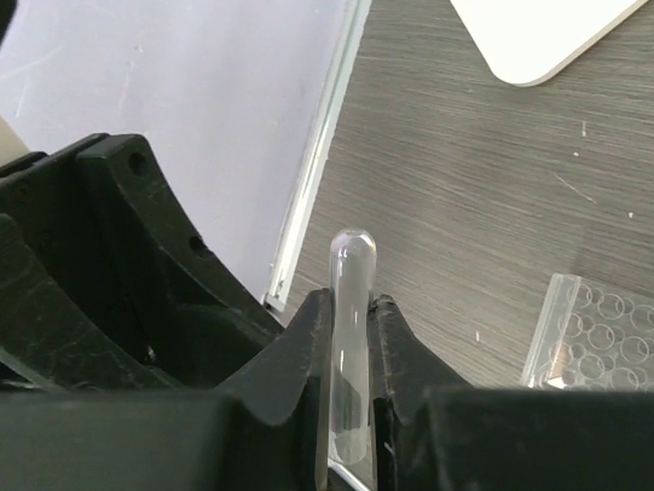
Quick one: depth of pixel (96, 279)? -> Roughly 6.5 in.
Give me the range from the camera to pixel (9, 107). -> Roughly 16.6 in.
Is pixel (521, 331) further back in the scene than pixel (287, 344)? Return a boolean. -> True
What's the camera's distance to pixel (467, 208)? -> Roughly 15.9 in.
